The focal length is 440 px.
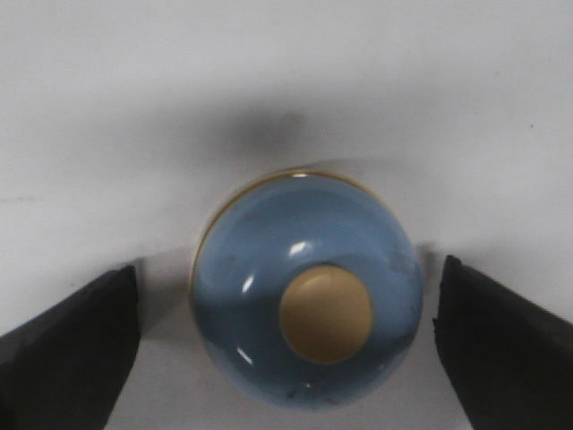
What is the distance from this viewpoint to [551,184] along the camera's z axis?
0.141 m

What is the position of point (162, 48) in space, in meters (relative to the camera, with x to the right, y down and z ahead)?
(-0.037, -0.043, 0.130)

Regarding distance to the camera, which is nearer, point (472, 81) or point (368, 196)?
point (368, 196)

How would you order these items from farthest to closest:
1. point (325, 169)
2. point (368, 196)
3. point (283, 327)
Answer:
point (325, 169), point (368, 196), point (283, 327)

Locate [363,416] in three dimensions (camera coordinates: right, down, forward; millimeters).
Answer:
(23, 67, 135)

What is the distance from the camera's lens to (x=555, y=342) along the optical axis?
2.73 inches

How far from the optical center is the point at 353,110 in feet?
0.445

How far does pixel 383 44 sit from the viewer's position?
0.137m

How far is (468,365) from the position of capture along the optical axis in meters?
0.092

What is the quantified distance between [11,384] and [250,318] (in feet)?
0.152

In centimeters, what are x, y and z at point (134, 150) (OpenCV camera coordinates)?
(-4.5, -1.3, 12.9)

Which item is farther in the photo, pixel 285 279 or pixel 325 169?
pixel 325 169

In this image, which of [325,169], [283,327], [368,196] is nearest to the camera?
[283,327]

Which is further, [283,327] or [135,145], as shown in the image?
[135,145]

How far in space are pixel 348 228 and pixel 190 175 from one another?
0.054m

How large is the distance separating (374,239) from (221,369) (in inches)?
1.87

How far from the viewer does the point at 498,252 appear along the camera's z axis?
0.458ft

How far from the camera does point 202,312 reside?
103 millimetres

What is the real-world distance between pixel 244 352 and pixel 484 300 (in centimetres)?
5.1

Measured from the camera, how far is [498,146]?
14.0cm

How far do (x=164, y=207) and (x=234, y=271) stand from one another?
0.133ft

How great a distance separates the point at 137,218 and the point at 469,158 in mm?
103

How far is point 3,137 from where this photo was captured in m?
0.126
